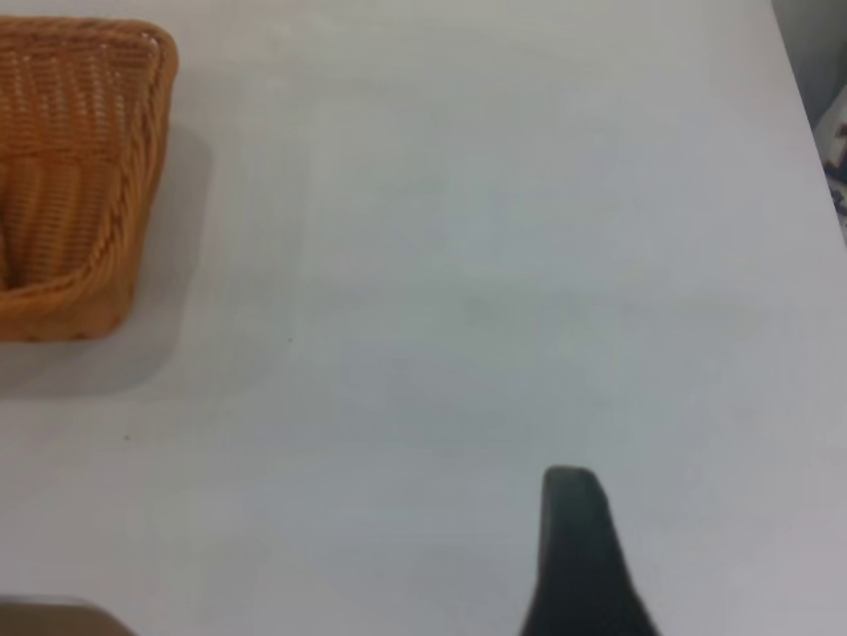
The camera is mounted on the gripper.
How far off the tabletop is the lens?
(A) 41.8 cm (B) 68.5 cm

A

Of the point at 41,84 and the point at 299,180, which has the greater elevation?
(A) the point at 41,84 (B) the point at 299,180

A

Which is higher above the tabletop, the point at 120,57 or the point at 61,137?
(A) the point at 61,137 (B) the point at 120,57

B

